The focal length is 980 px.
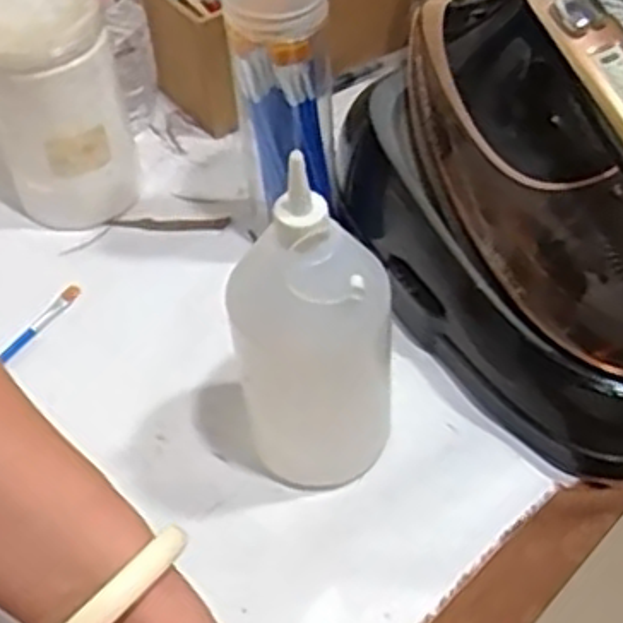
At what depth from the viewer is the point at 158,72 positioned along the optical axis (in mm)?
751

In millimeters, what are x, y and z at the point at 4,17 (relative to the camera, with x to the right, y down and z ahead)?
(-180, -173, 584)

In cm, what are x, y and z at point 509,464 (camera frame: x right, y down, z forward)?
(11.1, 8.6, 54.4)

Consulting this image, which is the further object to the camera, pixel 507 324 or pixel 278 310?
pixel 507 324

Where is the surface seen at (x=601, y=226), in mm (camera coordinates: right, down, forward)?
(154, -45, 506)

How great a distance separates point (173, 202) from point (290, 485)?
0.801 feet

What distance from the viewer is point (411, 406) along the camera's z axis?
1.890ft

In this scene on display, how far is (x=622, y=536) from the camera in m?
0.507

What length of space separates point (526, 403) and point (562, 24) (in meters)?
0.206

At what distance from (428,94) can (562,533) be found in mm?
260

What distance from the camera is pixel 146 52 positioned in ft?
2.389

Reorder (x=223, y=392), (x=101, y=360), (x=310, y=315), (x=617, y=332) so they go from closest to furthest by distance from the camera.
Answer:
(x=310, y=315), (x=617, y=332), (x=223, y=392), (x=101, y=360)

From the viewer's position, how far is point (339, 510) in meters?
0.529

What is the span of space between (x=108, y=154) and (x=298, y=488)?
259 millimetres

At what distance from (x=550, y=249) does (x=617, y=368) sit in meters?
0.076

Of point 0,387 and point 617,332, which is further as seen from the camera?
point 617,332

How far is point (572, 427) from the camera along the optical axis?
53.1 centimetres

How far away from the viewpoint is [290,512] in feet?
1.753

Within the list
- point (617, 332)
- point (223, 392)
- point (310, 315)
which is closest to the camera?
point (310, 315)

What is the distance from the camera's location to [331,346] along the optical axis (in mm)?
463

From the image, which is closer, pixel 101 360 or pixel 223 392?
pixel 223 392

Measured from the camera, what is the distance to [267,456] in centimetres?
54.8

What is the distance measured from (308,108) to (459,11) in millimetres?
106
